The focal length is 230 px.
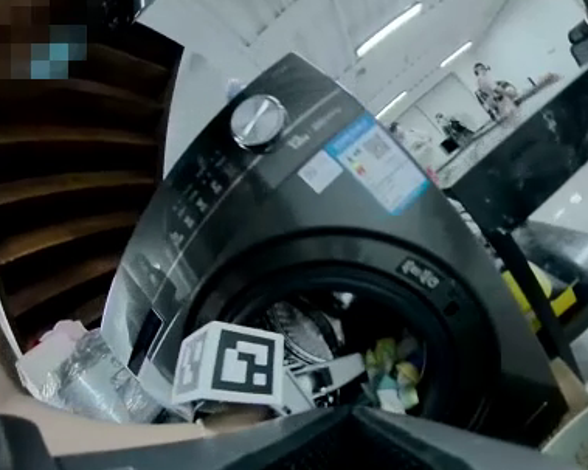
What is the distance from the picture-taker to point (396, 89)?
4.48m

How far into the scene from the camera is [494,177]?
12.91 inches

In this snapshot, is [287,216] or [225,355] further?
[287,216]

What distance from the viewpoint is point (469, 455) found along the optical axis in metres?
0.04

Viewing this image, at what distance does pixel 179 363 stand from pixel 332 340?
62.6cm

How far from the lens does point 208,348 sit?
0.573 feet

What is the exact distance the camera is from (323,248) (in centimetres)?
27.3

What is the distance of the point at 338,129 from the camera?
0.869 feet

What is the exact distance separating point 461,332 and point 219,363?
0.950 ft

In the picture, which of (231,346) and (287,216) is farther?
(287,216)

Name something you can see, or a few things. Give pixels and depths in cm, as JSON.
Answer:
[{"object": "washing machine", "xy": [320, 266], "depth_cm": 27.9}]

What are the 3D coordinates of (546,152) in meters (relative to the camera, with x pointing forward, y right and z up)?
(0.280, 0.442, 0.189)

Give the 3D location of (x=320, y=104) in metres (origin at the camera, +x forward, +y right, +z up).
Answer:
(0.273, 0.025, 0.155)

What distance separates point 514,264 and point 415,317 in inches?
12.04

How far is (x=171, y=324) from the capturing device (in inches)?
12.69

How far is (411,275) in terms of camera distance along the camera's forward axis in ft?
0.82

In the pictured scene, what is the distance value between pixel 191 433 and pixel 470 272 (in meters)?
0.34

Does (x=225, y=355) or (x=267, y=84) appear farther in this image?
(x=267, y=84)
